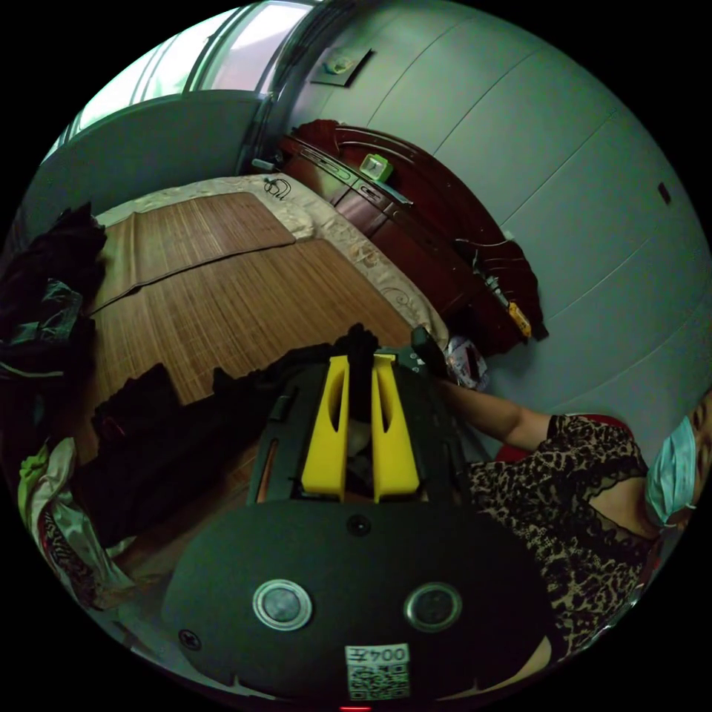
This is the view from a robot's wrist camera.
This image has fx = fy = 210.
Operator: Tell me which of the spot at (x=225, y=391) and the spot at (x=334, y=219) is more distant from the lens. Answer in a sentence.
Robot: The spot at (x=334, y=219) is farther.
Operator: Depth of the spot at (x=250, y=190) from the viewer? Round it. Answer in a sentence.
Robot: Its depth is about 119 centimetres.
Operator: how far away is the spot at (x=532, y=308) from the camera in this shot
Round it. Tell me briefly.
Robot: About 107 centimetres.
Operator: The spot at (x=357, y=254) is how far from the camera? Round it. Tell me briefly.
Robot: 126 centimetres.
